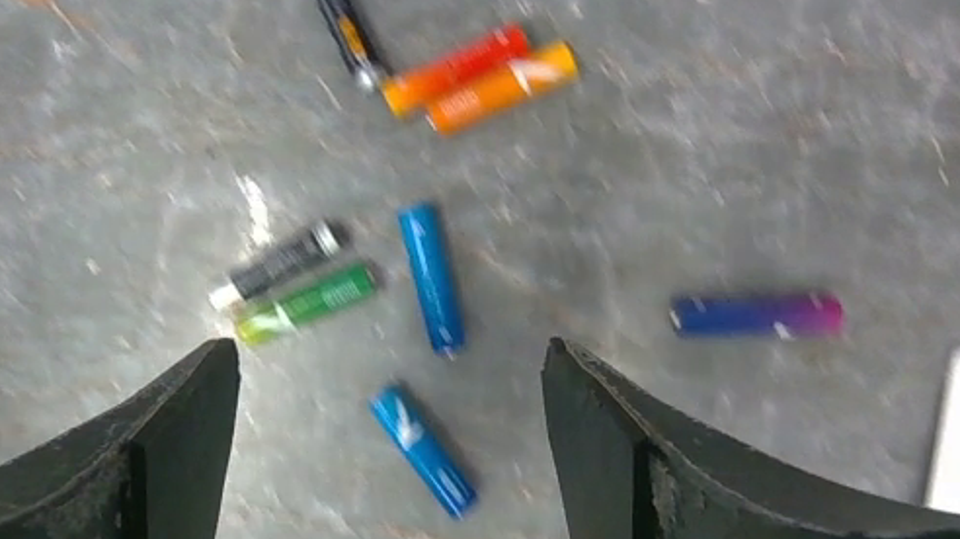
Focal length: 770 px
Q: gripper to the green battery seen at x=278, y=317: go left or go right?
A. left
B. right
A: A
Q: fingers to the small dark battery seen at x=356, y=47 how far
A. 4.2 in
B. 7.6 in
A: A
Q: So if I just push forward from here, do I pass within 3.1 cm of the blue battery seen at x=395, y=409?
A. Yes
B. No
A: B
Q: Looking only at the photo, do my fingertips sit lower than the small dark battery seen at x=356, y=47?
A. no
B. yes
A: B
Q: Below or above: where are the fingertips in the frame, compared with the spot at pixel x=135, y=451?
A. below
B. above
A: B
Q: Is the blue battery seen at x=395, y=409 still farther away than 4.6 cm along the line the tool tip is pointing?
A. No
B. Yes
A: A
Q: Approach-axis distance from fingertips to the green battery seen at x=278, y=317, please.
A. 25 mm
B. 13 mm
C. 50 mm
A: C
